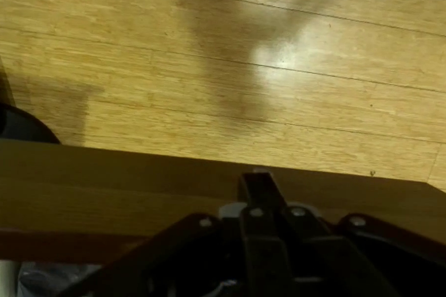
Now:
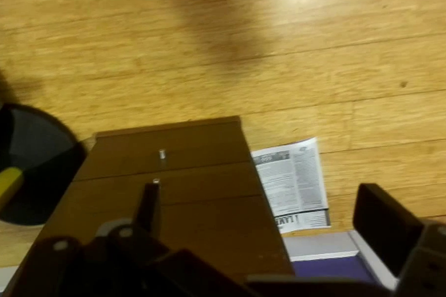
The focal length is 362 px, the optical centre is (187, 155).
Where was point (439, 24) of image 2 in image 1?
[408, 130]
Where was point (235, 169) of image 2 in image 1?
hidden
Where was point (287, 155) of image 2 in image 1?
hidden
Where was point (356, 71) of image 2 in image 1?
[338, 153]
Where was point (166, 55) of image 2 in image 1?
[179, 97]
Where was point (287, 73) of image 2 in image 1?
[282, 140]
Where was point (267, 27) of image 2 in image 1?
[275, 96]
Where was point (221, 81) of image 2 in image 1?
[223, 133]
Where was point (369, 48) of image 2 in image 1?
[352, 136]
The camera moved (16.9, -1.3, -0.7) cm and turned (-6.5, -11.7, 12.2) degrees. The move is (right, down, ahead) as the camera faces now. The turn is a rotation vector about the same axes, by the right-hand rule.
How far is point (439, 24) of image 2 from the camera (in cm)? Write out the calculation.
In image 1: (408, 130)
Lens distortion: small
Corrected for the turn = (408, 130) rotated by (6.5, 11.7, -12.2) degrees = (515, 16)
Disparity in x = 515 − 439 = 76 px
Pixels from centre = 515 − 187 = 328 px
Depth = (focal length × move right − pixels from centre × move ahead) ÷ disparity = (362 × 16.9 − 328 × (-0.7)) ÷ 76 = (6117.8 − (-229.6)) ÷ 76 = 6347.4 ÷ 76 = 83.5 cm
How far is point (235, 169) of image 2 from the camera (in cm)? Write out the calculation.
In image 1: hidden, so can't triangulate
Estimated depth ≈ 67.0 cm
